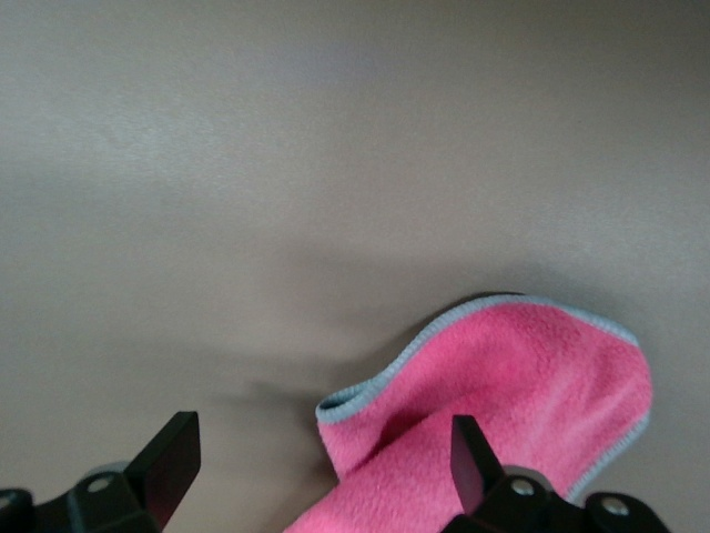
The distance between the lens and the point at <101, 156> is 18.2 centimeters.
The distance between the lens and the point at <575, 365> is 18.4 centimeters.
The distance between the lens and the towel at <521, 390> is 17.9 centimeters.
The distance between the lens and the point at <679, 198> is 18.9 centimeters.
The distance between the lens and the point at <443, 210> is 18.8 centimeters.
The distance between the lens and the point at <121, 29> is 17.7 centimeters.
